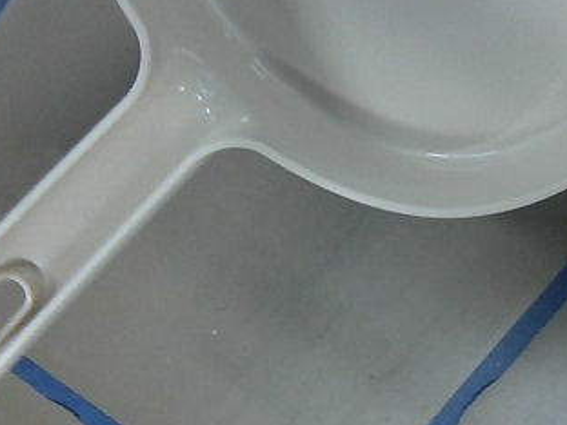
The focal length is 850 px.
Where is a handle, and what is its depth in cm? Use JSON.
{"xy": [117, 177], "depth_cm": 26.2}
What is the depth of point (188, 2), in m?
0.30
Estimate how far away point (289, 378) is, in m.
0.35
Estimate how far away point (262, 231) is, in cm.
33.6
